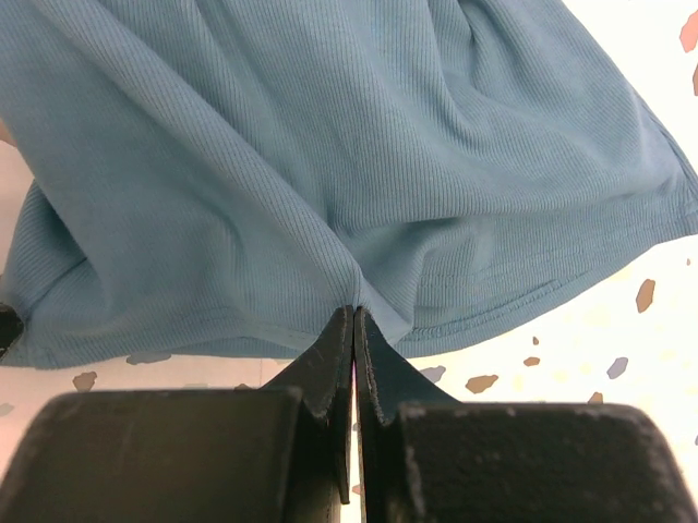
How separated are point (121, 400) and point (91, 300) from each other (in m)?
0.141

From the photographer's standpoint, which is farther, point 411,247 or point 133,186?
point 411,247

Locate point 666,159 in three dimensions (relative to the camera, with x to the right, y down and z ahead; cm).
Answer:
(15.5, -5.4, 21.2)

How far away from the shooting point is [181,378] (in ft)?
0.642

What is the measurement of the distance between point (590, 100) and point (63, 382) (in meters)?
0.267

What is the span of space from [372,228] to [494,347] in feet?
0.331

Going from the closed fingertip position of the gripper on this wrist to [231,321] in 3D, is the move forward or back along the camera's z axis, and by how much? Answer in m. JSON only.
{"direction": "forward", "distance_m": 0.030}

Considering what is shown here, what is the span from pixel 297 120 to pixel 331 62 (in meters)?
0.025

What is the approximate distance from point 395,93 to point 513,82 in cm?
6.7

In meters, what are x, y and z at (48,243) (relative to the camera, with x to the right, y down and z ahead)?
(-0.112, -0.009, 0.153)

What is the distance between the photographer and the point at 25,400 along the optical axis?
183 mm

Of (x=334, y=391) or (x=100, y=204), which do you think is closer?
(x=334, y=391)

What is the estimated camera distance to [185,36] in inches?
5.62

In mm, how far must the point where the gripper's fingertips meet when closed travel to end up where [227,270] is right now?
55

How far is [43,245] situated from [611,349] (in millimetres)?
284

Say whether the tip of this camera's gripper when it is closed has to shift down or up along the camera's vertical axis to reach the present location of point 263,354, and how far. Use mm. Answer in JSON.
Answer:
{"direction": "down", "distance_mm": 22}

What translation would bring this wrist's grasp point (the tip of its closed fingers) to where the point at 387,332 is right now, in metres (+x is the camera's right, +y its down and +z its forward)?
(0.014, 0.009, 0.031)

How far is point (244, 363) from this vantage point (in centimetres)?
20.1

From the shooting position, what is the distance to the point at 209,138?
0.444 ft

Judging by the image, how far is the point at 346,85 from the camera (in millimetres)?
149

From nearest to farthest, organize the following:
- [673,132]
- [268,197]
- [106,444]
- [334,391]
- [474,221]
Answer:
[106,444]
[334,391]
[268,197]
[474,221]
[673,132]

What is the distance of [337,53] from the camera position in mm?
144

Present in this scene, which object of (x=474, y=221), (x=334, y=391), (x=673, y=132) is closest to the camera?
(x=334, y=391)

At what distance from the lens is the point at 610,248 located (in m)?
0.231

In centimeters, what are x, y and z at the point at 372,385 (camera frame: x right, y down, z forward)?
(0.3, 2.2, 8.2)

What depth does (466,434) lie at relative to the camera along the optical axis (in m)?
0.032

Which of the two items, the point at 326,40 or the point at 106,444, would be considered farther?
the point at 326,40
